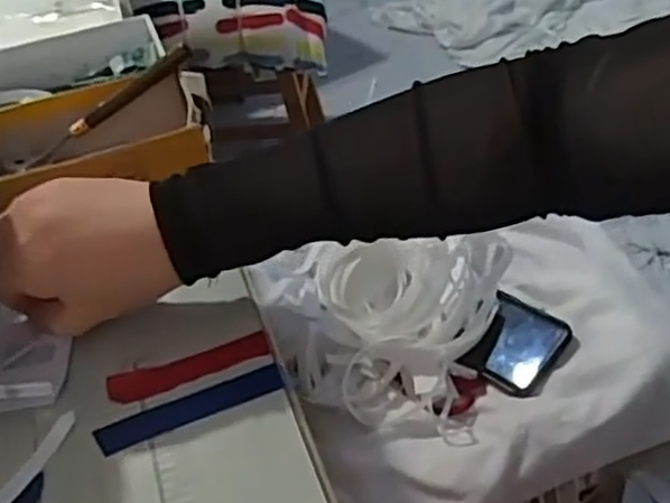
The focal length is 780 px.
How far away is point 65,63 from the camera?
603 millimetres

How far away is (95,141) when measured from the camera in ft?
1.775

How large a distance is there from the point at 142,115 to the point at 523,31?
184.0cm

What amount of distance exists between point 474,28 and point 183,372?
2025mm

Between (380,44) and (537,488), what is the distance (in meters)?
1.916

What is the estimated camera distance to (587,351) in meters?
0.652

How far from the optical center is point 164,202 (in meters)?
0.396

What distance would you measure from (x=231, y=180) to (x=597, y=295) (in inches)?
15.98

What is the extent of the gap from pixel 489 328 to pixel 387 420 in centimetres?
12.5

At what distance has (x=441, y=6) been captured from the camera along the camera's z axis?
2.372 m

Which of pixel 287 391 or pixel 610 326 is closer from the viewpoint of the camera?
pixel 287 391

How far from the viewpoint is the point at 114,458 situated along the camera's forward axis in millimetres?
368

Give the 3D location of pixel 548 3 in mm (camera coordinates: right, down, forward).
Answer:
(617, -715, 2218)

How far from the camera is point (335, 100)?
218.0cm

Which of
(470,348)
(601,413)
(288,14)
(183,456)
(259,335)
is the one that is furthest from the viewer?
(288,14)

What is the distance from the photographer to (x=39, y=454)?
1.221 feet

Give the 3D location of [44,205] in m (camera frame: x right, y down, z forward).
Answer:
(-0.140, -0.022, 0.384)

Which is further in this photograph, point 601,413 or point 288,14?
point 288,14

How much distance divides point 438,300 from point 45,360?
0.382 meters

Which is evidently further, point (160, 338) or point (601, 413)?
point (601, 413)

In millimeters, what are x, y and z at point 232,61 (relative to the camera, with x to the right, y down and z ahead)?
(-206, -384, 1574)

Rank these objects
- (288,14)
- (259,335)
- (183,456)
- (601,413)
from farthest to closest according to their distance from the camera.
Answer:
(288,14), (601,413), (259,335), (183,456)

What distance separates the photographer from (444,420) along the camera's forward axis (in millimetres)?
650
